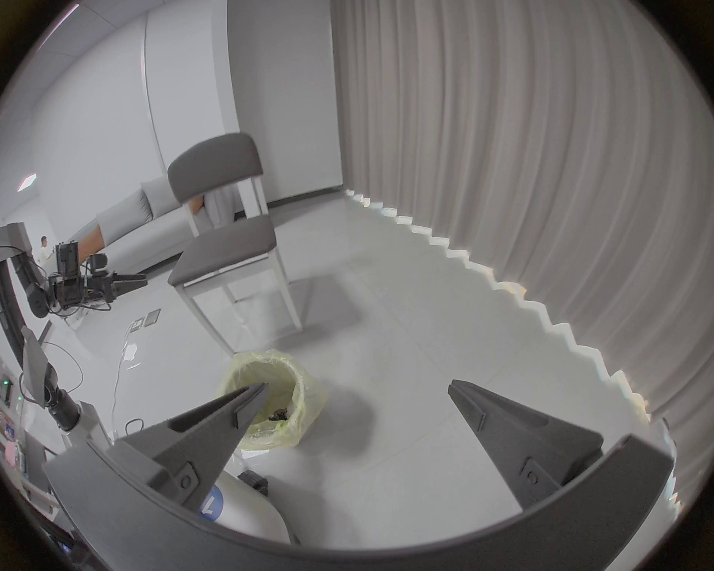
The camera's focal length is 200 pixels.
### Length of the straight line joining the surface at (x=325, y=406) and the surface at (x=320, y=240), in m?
Estimated: 1.172 meters.

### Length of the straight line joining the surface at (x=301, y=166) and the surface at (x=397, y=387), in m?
Estimated: 2.423 meters.

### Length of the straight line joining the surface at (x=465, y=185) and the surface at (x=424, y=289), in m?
Estimated: 0.641 meters.

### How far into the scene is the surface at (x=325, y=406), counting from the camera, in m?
Close to 0.601 meters.

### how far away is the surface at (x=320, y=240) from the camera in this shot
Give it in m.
1.480 meters from the camera.

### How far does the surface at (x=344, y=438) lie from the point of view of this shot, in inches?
Around 20.5 inches.

